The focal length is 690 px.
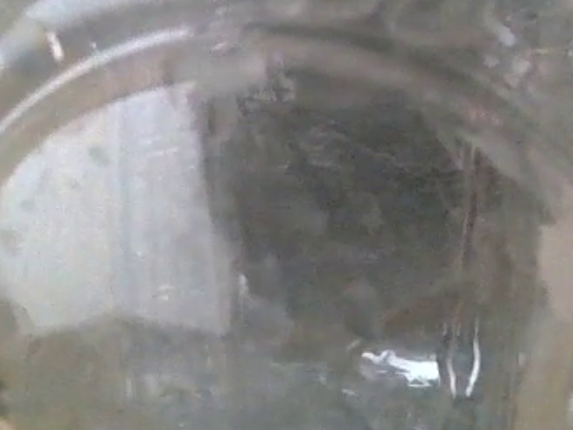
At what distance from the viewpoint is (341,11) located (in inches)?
3.98

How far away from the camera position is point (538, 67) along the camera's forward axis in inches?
3.97

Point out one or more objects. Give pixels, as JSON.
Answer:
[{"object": "clear plastic bottle", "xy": [317, 247]}]

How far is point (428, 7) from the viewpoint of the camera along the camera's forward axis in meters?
0.100

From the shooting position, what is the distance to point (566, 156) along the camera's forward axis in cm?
10.2

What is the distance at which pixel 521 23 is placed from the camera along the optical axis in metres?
0.099

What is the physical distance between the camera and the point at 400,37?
101 millimetres
